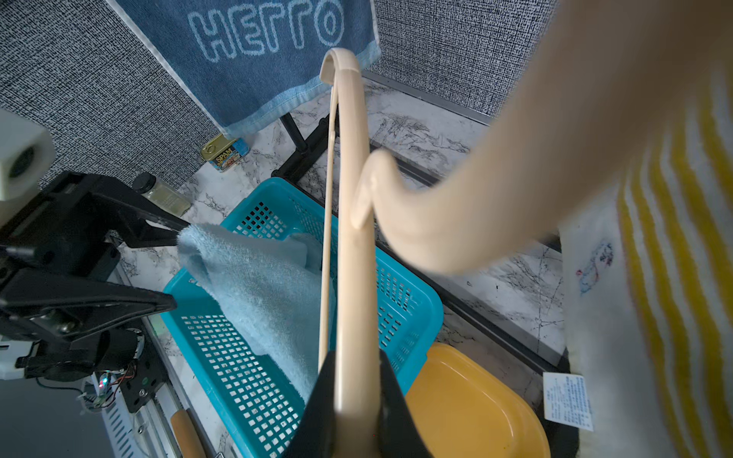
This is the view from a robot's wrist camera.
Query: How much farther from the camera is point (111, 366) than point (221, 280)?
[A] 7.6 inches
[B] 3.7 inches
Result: A
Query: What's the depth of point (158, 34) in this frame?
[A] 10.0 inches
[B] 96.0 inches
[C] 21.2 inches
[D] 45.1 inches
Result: A
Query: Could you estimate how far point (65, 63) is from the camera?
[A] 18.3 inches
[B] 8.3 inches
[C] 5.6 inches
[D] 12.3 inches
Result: A
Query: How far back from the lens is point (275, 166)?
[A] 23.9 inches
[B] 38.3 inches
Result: A
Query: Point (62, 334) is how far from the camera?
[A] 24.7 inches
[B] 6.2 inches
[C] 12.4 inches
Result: B
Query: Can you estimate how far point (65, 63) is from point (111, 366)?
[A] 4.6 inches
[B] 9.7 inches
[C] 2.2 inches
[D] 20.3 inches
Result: D
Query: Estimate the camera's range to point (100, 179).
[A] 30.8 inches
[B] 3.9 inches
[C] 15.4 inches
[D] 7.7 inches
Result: D
